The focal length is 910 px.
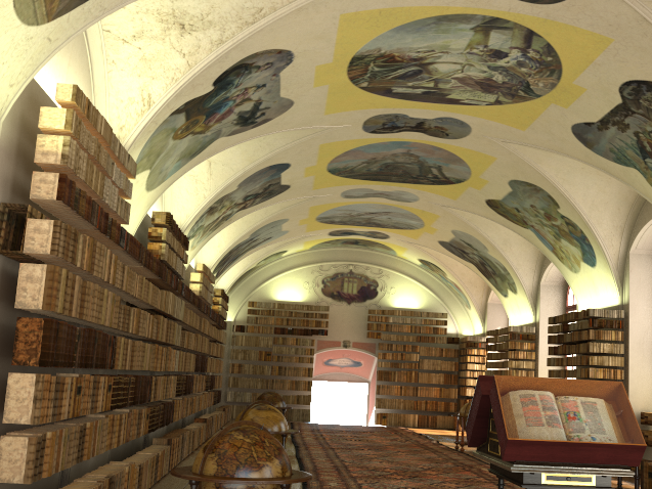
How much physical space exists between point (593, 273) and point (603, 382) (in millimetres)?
15398

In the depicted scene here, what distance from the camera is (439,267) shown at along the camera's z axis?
37411 mm

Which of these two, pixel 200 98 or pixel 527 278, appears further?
pixel 527 278

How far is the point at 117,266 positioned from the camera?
12.9 metres

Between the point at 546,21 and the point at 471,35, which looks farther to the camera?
the point at 471,35

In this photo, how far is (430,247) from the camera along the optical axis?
34.7m

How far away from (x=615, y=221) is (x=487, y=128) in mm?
4552

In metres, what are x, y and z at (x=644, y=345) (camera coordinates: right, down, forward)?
(7.66, 2.43, 21.47)

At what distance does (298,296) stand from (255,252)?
3807mm

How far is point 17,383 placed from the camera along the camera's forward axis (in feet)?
30.4

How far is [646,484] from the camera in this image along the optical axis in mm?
16801

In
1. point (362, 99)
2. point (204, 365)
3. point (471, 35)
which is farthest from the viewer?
point (204, 365)

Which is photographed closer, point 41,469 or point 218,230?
point 41,469

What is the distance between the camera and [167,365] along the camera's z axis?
749 inches

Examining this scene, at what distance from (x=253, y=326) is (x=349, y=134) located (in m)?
18.6

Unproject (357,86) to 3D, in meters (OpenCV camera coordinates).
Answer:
(0.61, -3.00, 17.13)

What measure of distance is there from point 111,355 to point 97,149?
3.21 meters

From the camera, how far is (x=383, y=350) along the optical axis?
39.0m

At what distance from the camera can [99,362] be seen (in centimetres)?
1199

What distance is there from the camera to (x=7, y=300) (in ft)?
33.3

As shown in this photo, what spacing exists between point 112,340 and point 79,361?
1941mm

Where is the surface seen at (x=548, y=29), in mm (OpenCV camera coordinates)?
(3472, -3370, 13909)

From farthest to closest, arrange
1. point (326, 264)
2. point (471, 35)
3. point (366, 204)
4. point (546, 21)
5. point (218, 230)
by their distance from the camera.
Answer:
1. point (326, 264)
2. point (366, 204)
3. point (218, 230)
4. point (471, 35)
5. point (546, 21)
